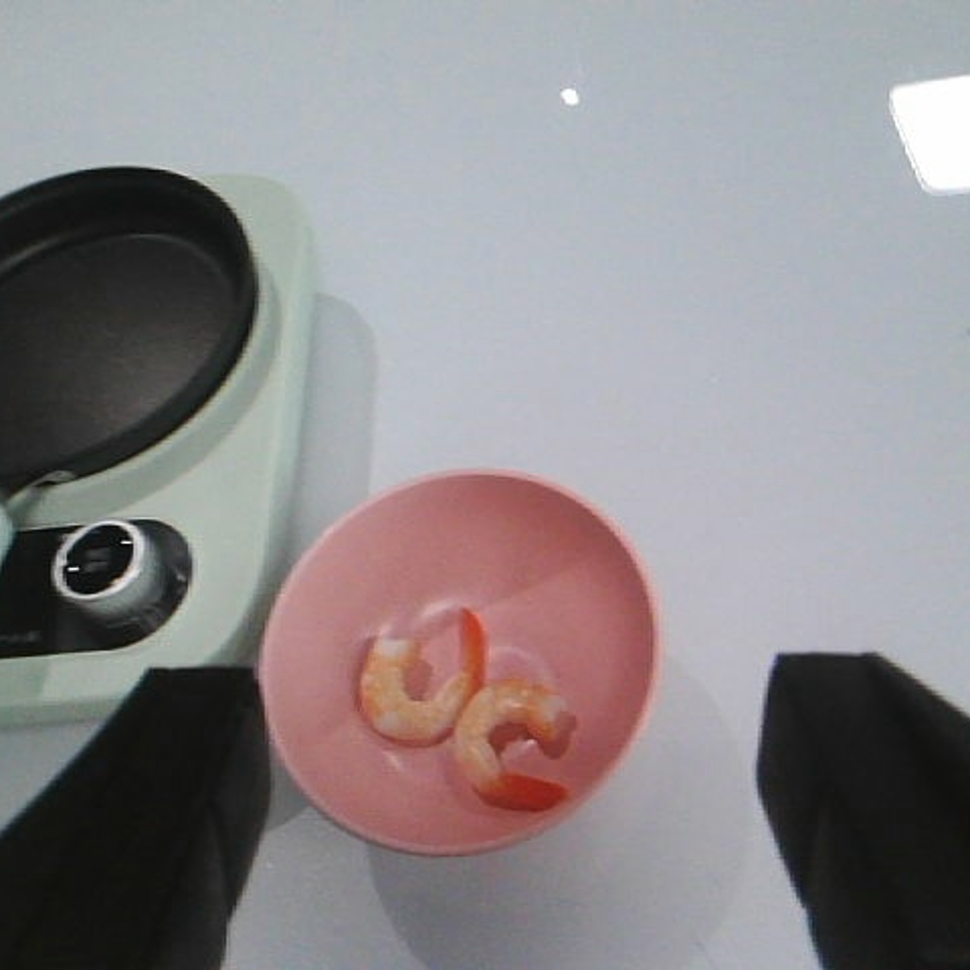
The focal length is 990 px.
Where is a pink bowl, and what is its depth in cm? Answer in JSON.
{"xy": [502, 544], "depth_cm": 37.4}
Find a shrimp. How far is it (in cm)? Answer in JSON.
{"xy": [407, 718], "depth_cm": 36.2}
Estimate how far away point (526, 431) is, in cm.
44.1
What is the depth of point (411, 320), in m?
0.49
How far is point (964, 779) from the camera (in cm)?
8.1
